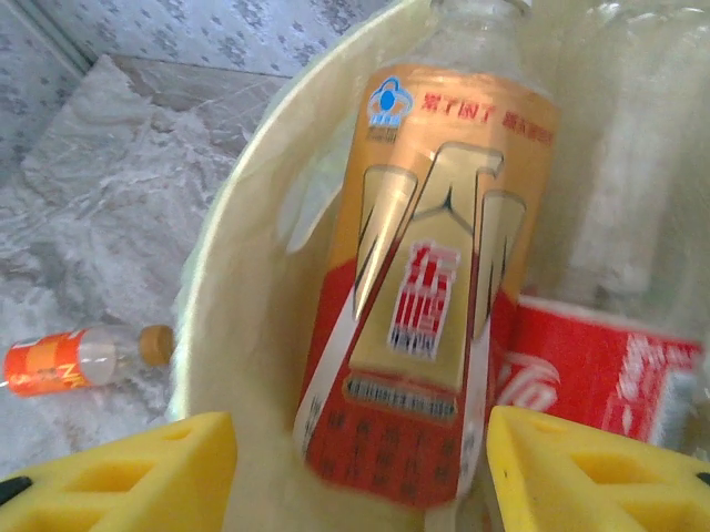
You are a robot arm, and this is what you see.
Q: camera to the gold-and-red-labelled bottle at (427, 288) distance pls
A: 127 mm.
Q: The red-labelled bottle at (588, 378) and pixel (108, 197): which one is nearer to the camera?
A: The red-labelled bottle at (588, 378).
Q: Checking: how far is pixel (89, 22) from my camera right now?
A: 632 mm.
